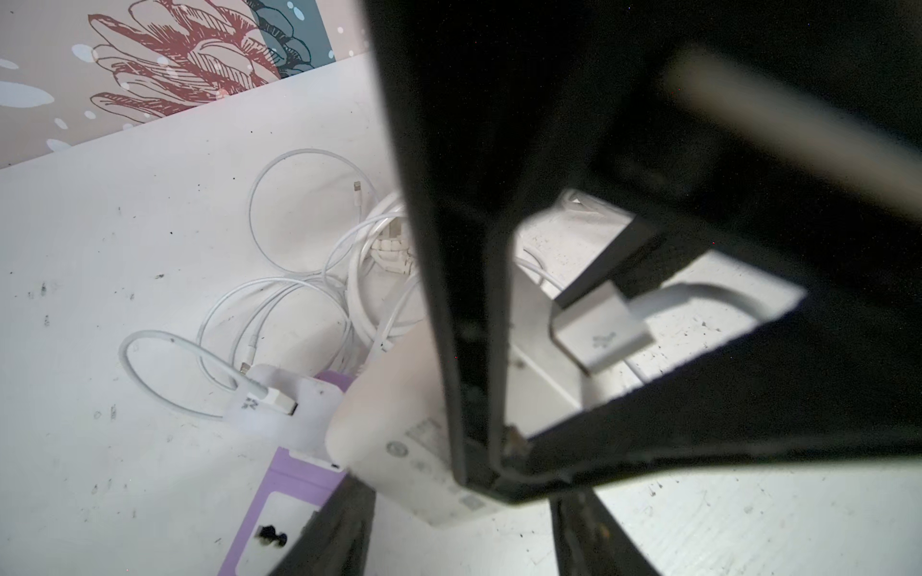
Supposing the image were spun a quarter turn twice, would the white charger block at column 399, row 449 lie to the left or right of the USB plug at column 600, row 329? right
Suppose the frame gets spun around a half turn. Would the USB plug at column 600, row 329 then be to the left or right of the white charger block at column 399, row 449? left
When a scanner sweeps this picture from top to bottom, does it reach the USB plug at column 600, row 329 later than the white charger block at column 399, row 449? no
